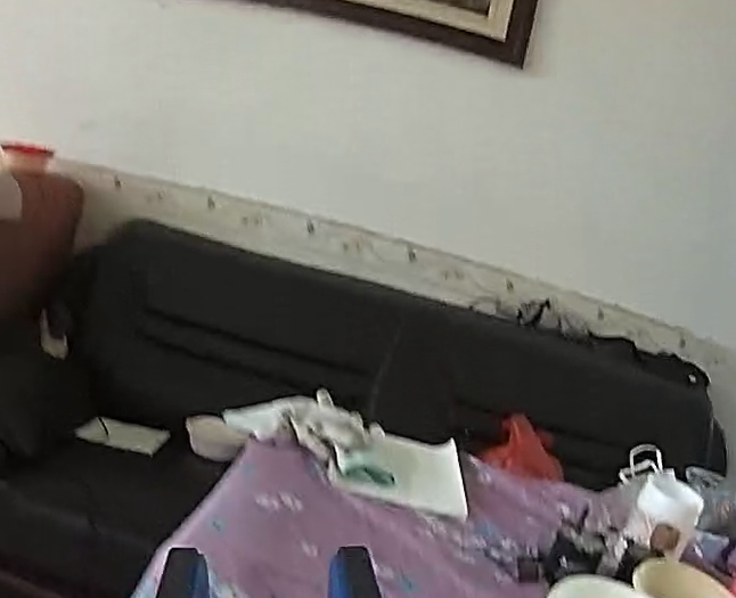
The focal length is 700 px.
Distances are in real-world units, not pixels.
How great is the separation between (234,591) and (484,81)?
1759mm

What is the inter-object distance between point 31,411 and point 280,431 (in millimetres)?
764

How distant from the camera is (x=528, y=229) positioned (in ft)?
6.62

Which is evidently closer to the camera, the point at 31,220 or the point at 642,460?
the point at 31,220

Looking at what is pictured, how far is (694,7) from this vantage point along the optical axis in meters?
1.93

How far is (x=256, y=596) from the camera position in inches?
19.88

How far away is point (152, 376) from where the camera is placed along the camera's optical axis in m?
1.69

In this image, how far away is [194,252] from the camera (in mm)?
1841

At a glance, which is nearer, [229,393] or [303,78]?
[229,393]

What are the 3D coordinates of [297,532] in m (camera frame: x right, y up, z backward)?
(-0.065, -0.223, -0.643)

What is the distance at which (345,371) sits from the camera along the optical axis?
1787 mm

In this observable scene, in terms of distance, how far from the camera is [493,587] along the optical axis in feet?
2.14

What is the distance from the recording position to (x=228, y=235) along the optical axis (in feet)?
6.60

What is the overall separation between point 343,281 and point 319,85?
1.912ft

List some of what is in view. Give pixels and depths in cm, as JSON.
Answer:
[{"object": "white cup", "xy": [667, 513], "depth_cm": 75.9}, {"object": "black sofa", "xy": [274, 370], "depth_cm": 176.8}]

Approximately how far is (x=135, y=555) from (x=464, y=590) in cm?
79.5

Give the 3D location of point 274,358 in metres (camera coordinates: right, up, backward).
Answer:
(-0.240, -0.151, -1.778)

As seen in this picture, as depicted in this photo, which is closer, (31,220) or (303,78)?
(31,220)
